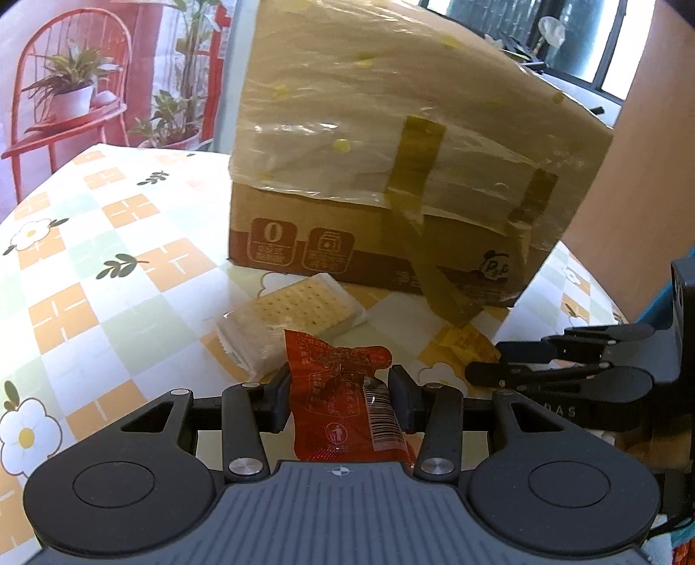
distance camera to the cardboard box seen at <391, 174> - 206 mm
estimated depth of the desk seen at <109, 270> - 222 mm
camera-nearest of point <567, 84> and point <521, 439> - point <521, 439>
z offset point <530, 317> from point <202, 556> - 285 mm
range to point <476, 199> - 222 mm
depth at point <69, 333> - 170 mm
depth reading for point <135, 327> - 194 mm
